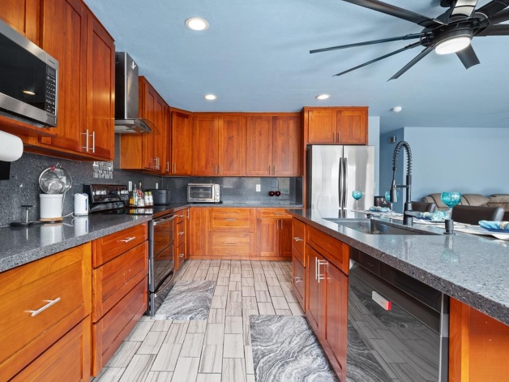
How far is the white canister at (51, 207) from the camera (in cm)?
161.8
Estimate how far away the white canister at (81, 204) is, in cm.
195.7
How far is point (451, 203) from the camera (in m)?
1.445
